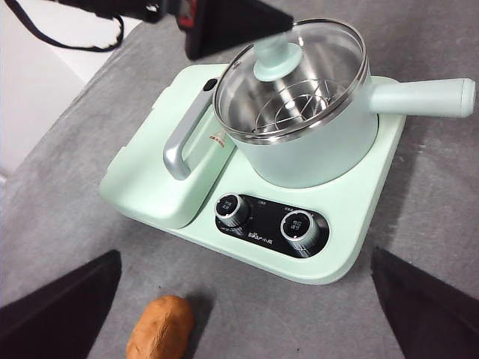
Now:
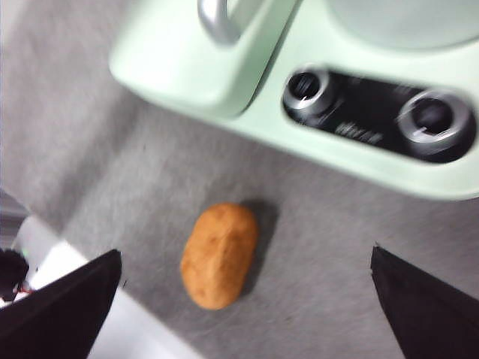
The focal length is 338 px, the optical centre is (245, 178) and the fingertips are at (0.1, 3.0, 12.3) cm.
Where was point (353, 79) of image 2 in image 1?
[258, 201]
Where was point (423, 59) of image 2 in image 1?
[300, 191]
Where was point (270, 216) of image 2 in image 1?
[205, 309]
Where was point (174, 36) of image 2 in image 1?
[148, 172]
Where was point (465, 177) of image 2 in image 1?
[322, 265]
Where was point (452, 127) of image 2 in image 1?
[308, 231]
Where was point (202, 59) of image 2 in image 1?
[164, 187]
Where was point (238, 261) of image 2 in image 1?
[174, 343]
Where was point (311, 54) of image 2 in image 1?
[235, 185]
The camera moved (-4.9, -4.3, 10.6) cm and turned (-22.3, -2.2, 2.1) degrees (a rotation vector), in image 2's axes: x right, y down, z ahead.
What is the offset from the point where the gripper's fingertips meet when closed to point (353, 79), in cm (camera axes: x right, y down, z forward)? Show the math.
Same point in image 1: (258, 201)
Lens distortion: small
Corrected for the turn = (258, 201) rotated by (22.3, 2.2, -2.1) degrees = (271, 65)
Parallax in x = 271 - 353 = -82 px
Pixels from centre = 271 - 245 = 26 px
Depth = (focal length * move right - pixels from centre * move ahead) / parallax = (338 * (-4.9) - 26 * 10.6) / (-82) = (-1656.2 - 275.6) / (-82) = -1931.8 / (-82) = 23.6 cm
Right of the camera = (x - centre x) * depth / focal length = (353 - 245) * 23.6 / 338 = 7.5 cm
Down from the camera = (y - centre y) * depth / focal length = (79 - 178) * 23.6 / 338 = -6.9 cm
Offset = (right, down, depth) - fingertips = (7.5, -6.9, 23.6) - (0.1, 3.0, 12.3) = (7.4, -9.9, 11.3) cm
Would closing now pinch that exact spot? no
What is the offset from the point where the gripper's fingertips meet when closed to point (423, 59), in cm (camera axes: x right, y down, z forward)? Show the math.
Same point in image 1: (300, 191)
Lens distortion: small
Corrected for the turn = (300, 191) rotated by (22.3, 2.2, -2.1) degrees = (316, 51)
Parallax in x = 316 - 423 = -107 px
Pixels from centre = 316 - 245 = 71 px
Depth = (focal length * move right - pixels from centre * move ahead) / parallax = (338 * (-4.9) - 71 * 10.6) / (-107) = (-1656.2 - 752.6) / (-107) = -2408.8 / (-107) = 22.5 cm
Right of the camera ~ 11.7 cm
Down from the camera ~ -7.9 cm
Offset = (right, down, depth) - fingertips = (11.7, -7.9, 22.5) - (0.1, 3.0, 12.3) = (11.6, -10.9, 10.2) cm
Would closing now pinch that exact spot? no
